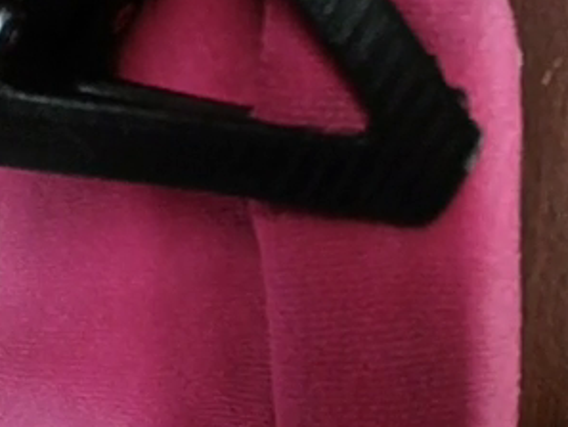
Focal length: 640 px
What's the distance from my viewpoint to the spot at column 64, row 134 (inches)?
3.0 inches
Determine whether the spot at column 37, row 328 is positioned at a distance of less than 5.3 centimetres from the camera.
no
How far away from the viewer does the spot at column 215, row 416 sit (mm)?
116 millimetres
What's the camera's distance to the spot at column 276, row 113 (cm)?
9.0 centimetres
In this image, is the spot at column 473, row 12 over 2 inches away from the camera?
yes
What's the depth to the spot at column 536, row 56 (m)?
0.096 metres
